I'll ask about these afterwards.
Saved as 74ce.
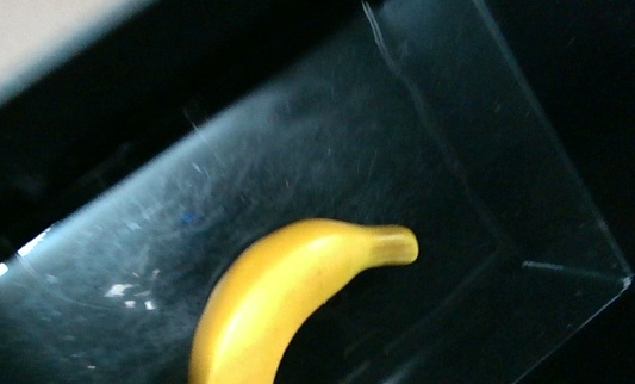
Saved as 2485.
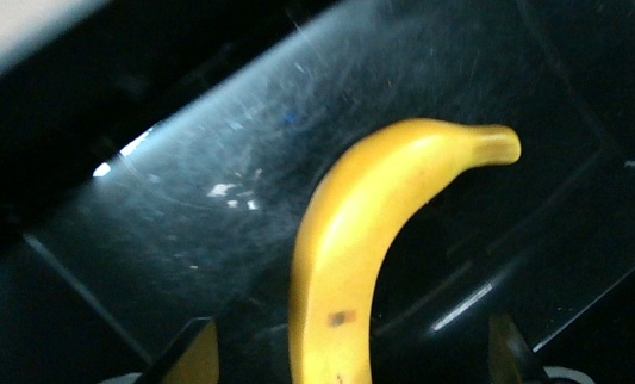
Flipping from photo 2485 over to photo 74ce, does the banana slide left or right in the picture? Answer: left
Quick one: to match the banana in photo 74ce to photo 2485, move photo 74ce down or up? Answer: up
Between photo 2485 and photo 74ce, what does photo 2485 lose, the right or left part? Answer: right
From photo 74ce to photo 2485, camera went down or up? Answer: down
